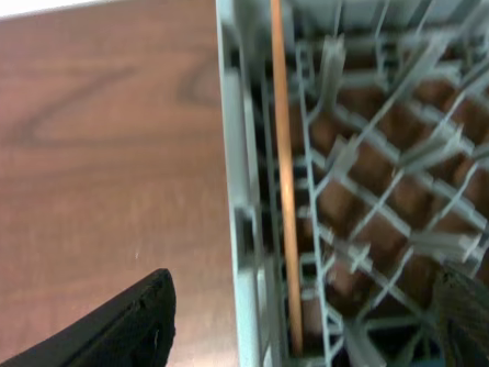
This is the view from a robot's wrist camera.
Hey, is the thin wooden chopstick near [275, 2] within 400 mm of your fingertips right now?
Yes.
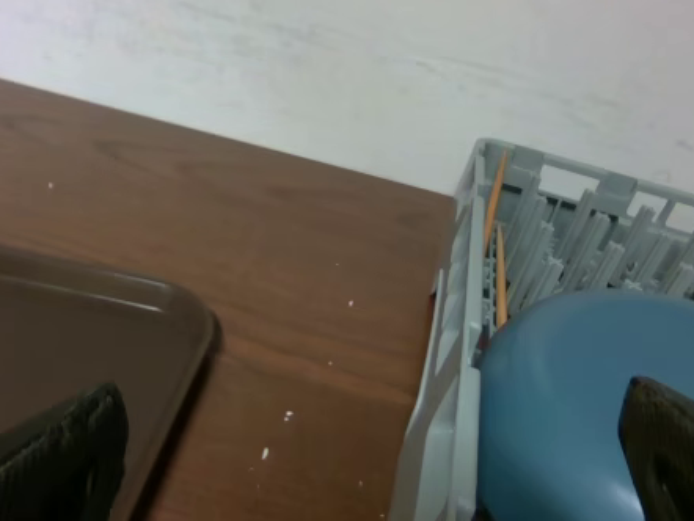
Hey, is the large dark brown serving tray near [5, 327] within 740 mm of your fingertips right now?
Yes.
